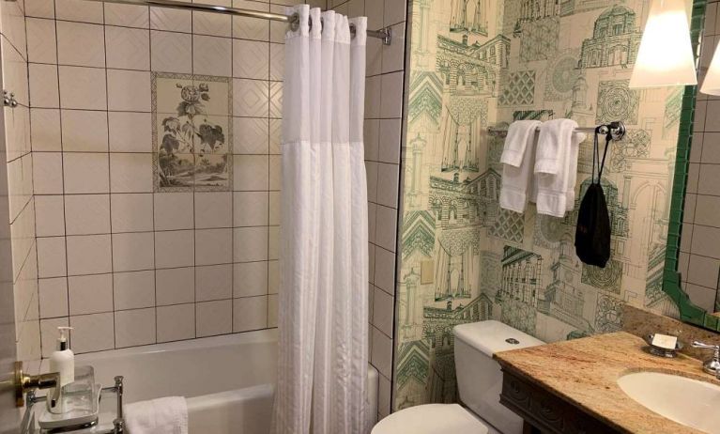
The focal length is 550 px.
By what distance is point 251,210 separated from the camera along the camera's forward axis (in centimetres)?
290

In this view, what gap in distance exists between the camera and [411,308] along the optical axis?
232 centimetres

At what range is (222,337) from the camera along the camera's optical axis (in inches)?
115

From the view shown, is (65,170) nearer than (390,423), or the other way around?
(390,423)

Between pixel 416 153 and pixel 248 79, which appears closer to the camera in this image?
pixel 416 153

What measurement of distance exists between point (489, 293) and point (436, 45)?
111 cm

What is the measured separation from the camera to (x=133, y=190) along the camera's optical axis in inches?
104

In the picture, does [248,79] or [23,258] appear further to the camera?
[248,79]

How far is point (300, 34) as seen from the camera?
6.70 feet

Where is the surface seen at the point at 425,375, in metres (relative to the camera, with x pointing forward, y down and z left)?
(2.40, 0.70, -0.29)

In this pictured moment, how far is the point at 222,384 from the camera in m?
2.85

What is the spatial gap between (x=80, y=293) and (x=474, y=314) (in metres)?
1.87

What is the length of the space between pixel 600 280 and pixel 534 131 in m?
0.60

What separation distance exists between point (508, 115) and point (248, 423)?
1.70 metres

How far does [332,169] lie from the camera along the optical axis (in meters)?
2.16

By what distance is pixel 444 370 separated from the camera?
2.45 m

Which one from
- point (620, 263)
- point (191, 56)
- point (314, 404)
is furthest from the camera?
point (191, 56)

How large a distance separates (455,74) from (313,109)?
641mm

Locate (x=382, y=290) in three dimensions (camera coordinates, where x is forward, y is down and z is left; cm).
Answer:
(240, 32, -10)

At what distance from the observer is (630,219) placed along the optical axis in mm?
1860

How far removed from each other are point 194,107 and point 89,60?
0.50 meters

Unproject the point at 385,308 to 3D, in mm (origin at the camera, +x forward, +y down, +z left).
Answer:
(2381, 400, -111)

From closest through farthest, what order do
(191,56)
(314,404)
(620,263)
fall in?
(620,263) < (314,404) < (191,56)
